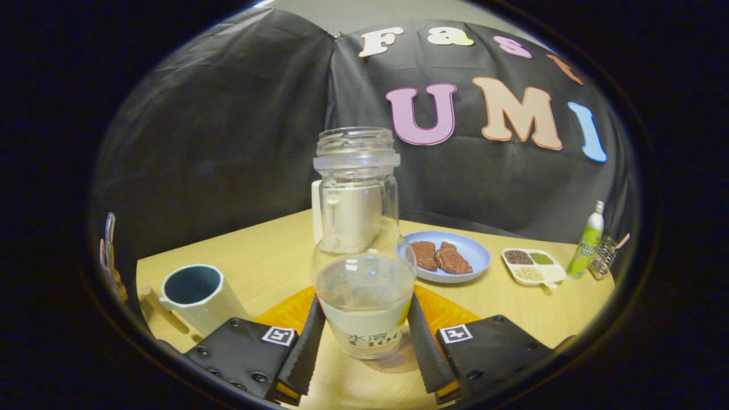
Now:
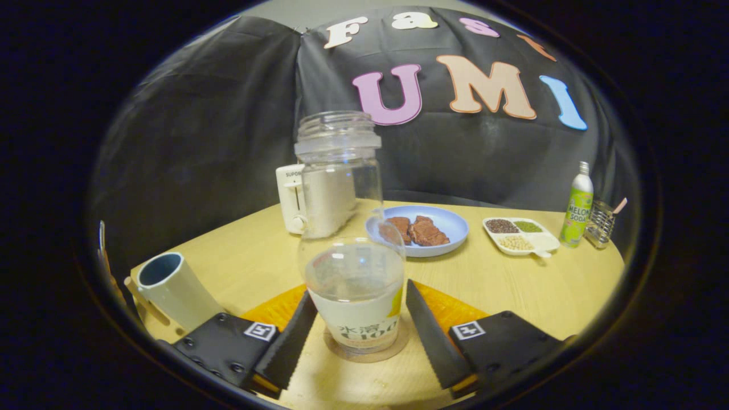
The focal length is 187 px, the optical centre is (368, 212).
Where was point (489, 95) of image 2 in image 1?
[520, 123]
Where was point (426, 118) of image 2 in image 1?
[456, 141]
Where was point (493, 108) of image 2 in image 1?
[523, 137]
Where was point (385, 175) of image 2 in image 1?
[411, 194]
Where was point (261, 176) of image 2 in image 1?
[291, 181]
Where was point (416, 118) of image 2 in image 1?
[447, 141]
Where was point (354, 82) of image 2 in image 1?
[388, 96]
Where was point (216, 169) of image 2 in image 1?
[241, 169]
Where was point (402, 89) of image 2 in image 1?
[436, 108]
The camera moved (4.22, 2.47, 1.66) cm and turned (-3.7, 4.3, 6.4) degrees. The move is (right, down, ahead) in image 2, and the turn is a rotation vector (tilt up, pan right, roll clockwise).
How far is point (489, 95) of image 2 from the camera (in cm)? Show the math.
In image 1: (520, 123)
Lens distortion: too large to triangulate
Depth: about 43.8 cm
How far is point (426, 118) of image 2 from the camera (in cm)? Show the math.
In image 1: (456, 141)
Lens distortion: too large to triangulate
Depth: about 61.0 cm
